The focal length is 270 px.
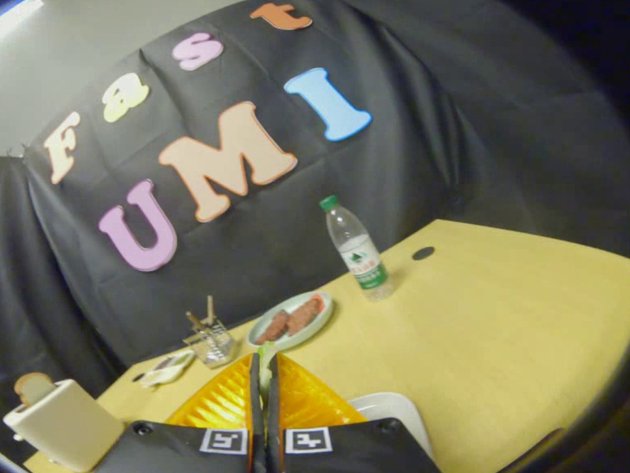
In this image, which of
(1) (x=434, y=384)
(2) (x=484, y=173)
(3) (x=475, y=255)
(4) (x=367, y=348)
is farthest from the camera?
(2) (x=484, y=173)

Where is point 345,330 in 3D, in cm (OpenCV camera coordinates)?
(5.9, 19.3, 45.3)

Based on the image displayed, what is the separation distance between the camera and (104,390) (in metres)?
0.609

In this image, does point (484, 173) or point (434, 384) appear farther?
point (484, 173)

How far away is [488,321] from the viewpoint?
0.921 feet

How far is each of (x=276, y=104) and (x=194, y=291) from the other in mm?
803

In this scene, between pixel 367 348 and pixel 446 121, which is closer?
pixel 367 348

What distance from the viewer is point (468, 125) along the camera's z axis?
2.381ft

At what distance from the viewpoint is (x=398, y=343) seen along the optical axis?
345mm

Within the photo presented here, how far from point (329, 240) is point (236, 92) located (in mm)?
685

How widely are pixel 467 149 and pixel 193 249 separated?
1021 mm

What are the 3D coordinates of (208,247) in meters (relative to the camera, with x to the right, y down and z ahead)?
(-0.355, 0.041, 0.843)

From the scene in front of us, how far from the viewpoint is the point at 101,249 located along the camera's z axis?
82.2cm

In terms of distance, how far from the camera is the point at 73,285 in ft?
2.523

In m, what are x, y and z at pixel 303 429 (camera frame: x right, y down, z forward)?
(0.000, 0.070, 0.064)

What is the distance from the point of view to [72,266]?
78.9cm

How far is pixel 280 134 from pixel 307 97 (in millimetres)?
188

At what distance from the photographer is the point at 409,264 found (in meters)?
0.592

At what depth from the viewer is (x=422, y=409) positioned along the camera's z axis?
20.4 cm

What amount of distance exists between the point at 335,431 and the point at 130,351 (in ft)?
3.861

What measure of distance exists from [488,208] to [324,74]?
30.04 inches

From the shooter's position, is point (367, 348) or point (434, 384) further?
point (367, 348)

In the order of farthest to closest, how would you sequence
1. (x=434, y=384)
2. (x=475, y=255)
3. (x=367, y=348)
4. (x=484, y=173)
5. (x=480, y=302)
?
(x=484, y=173), (x=475, y=255), (x=367, y=348), (x=480, y=302), (x=434, y=384)
